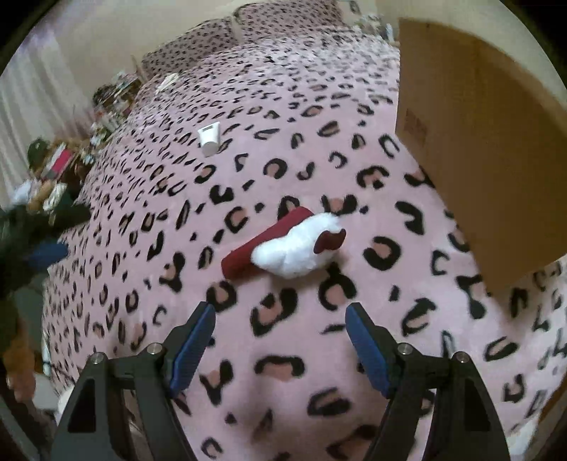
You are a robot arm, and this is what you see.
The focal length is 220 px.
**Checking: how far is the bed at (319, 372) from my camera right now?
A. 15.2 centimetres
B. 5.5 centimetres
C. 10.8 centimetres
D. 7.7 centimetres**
A.

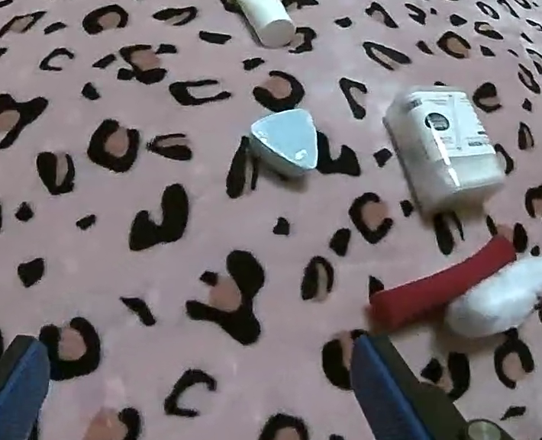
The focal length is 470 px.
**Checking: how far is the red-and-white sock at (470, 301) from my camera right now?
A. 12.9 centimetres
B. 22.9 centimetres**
B.

